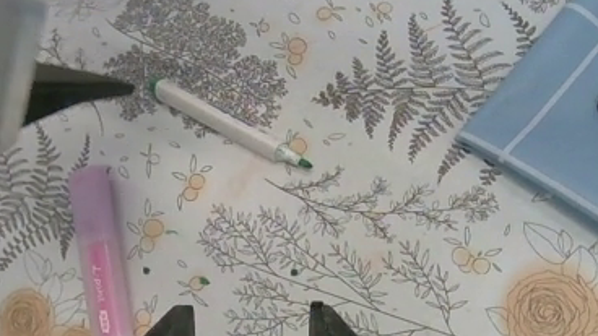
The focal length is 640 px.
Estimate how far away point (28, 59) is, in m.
0.15
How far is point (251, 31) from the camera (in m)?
0.37
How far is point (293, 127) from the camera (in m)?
0.35
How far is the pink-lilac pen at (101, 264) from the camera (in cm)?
35.0
